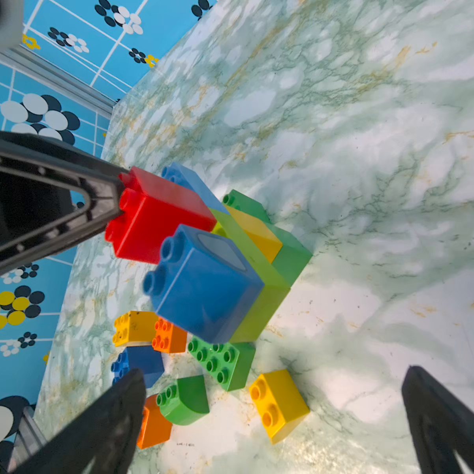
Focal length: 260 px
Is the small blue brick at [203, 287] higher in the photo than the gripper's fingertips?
Yes.
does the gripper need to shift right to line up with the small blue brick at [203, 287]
No.
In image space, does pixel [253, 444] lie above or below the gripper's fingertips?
Below.
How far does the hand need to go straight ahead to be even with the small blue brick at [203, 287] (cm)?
Around 2 centimeters.
